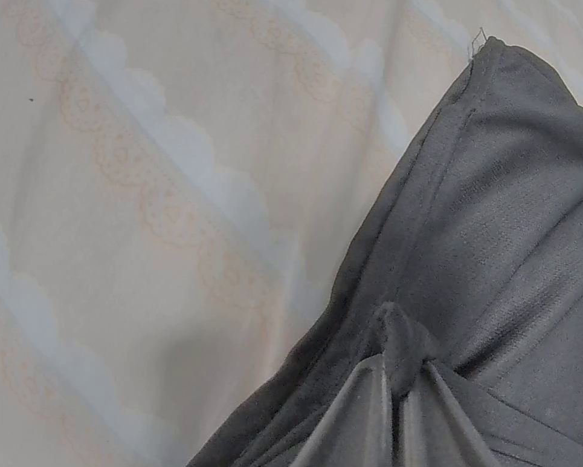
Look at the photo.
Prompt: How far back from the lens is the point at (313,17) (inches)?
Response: 4.9 in.

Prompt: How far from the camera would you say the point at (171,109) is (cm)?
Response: 11.3 cm.

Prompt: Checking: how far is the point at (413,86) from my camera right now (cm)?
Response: 12.5 cm.

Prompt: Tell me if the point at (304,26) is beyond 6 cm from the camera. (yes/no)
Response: Yes.

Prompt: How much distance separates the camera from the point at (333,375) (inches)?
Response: 4.0 in.

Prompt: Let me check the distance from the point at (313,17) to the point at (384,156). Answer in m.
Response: 0.074 m.

